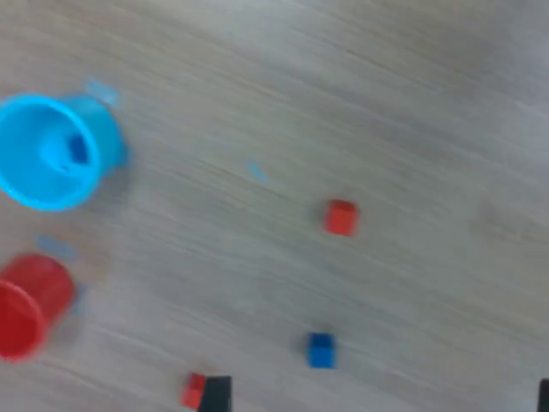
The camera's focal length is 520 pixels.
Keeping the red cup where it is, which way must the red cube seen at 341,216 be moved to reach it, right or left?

left

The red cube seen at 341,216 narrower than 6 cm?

yep

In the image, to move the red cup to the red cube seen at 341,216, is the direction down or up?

up

